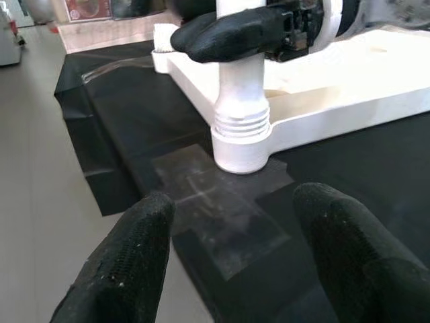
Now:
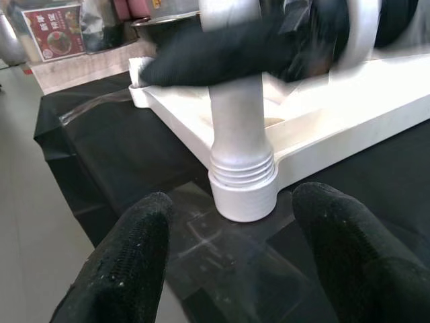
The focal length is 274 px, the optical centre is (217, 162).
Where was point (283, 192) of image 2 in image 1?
[275, 155]
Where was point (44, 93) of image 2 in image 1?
[68, 52]
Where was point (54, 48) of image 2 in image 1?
[81, 10]
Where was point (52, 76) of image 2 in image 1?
[77, 37]
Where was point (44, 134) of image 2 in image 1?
[64, 91]
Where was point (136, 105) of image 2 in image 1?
[156, 70]
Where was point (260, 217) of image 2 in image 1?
[251, 169]
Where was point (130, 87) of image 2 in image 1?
[153, 51]
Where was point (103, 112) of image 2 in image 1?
[123, 73]
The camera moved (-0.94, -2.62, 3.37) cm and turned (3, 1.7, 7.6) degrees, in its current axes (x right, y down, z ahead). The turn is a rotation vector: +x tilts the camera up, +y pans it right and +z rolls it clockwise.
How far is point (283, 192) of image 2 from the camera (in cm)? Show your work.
Same point in image 1: (275, 155)
Lens distortion: small
With the camera's turn undone = (275, 155) rotated by (-3, -1.7, -7.6) degrees = (266, 162)
Disparity in y = 162 − 192 = -30 px
Pixels from centre = 162 − 162 = 0 px
Depth = (focal length × move down − pixels from centre × move ahead) / disparity = (274 × (-2.62) − 0 × 3.37) / (-30) = (-717.88 − 0) / (-30) = -717.88 / (-30) = 23.9 cm
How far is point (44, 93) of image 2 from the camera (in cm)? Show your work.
Same point in image 1: (68, 52)
Lens distortion: small
With the camera's turn undone = (68, 52) rotated by (-3, -1.7, -7.6) degrees = (48, 88)
Disparity in y = 88 − 93 = -5 px, too small to triangulate
Estimated depth ≈ 105.3 cm
